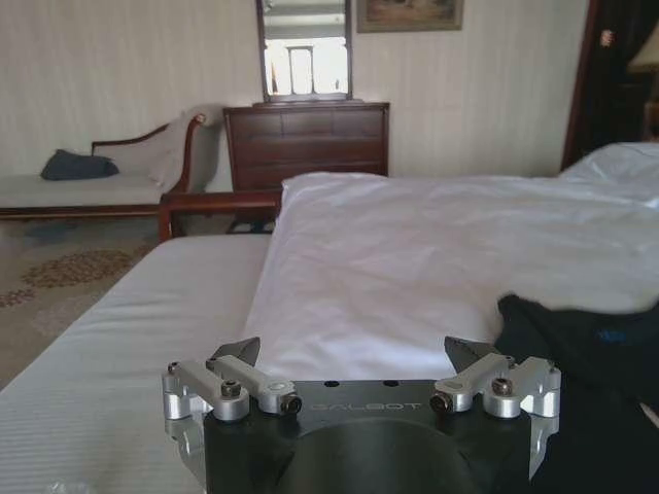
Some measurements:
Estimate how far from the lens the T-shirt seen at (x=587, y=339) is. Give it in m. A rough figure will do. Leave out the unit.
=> 0.5
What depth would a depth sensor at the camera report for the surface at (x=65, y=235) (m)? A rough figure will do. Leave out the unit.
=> 3.0
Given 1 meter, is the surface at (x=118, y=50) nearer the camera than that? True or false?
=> False.
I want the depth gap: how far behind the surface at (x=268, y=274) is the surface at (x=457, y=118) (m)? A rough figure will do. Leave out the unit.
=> 2.4
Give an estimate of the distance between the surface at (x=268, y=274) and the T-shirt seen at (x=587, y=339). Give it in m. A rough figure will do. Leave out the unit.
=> 0.6
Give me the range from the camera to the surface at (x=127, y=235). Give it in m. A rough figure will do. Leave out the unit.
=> 2.9
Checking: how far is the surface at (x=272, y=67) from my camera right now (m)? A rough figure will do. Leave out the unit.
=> 3.1
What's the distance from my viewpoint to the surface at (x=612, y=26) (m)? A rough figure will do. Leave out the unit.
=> 2.9
